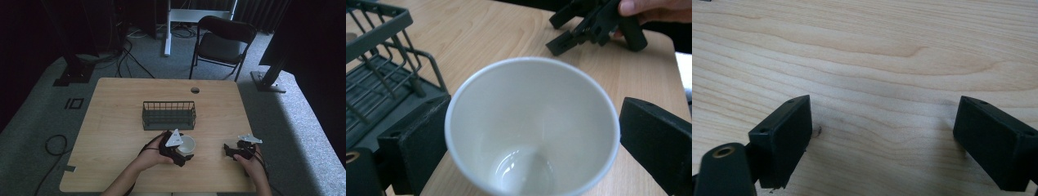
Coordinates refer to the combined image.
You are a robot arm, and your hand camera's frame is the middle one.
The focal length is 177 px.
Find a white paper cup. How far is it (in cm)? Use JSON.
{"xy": [531, 126], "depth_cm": 12.9}
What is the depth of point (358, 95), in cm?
17.4
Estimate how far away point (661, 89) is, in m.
0.23
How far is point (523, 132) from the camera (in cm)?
13.4
